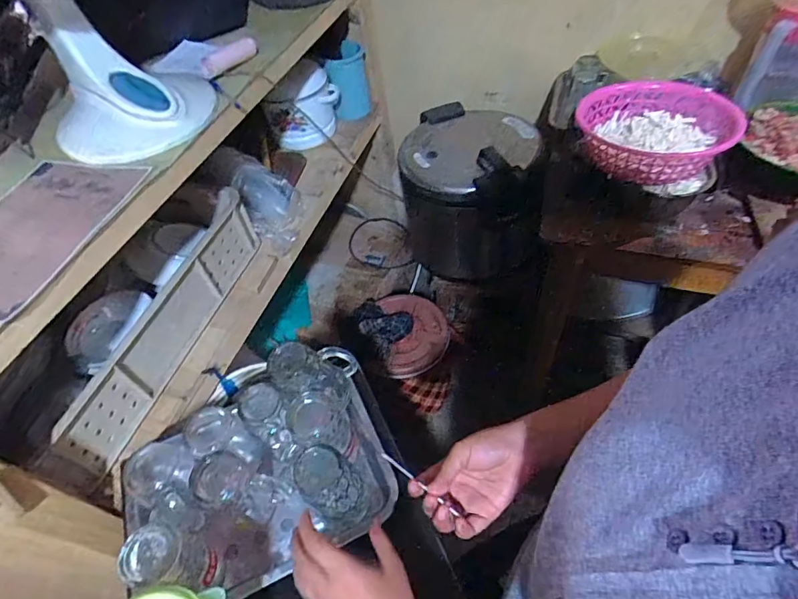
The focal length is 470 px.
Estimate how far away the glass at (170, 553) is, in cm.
57.4
